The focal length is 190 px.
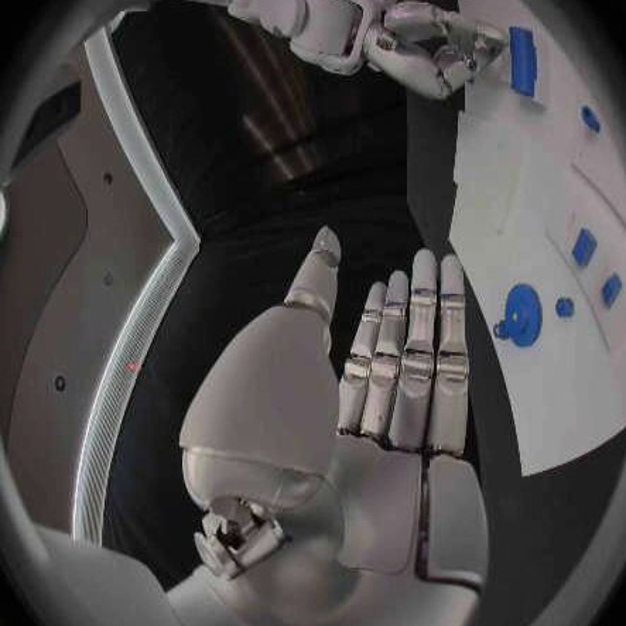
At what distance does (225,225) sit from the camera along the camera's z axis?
60.99 inches

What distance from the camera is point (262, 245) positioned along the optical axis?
1.241 m

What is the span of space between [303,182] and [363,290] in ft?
2.487

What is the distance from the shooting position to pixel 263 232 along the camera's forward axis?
1319 millimetres

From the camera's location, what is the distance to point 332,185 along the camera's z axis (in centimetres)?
111.8

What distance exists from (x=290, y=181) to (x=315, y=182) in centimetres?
17.6

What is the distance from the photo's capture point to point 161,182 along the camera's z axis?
4.429 feet

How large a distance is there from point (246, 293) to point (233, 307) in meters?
0.099

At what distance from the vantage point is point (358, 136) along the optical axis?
88.4 centimetres

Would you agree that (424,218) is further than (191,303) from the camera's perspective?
No

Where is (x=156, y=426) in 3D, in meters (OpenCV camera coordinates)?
(-0.951, 0.531, 0.844)

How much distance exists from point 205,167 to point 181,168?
319mm

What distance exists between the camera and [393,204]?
101.6 cm

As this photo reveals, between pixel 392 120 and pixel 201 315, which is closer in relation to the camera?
pixel 392 120

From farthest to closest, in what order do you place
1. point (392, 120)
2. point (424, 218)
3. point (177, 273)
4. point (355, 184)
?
point (177, 273) → point (355, 184) → point (392, 120) → point (424, 218)

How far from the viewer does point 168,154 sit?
1.218m

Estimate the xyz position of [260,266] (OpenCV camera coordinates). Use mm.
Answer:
(-319, -229, 1131)

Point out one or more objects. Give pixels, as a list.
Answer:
- upright blue block (520, 61)
